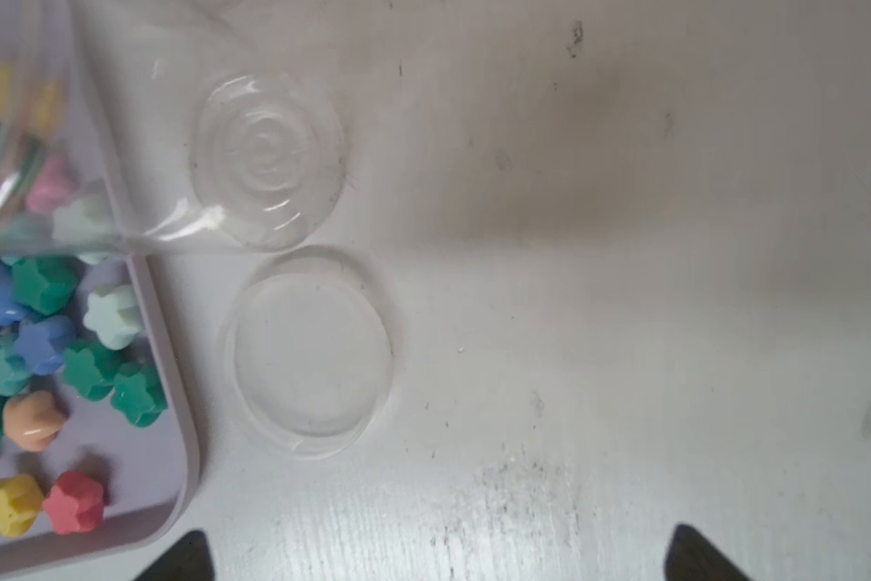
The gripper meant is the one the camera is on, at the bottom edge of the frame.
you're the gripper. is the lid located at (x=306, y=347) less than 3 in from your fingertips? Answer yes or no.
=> No.
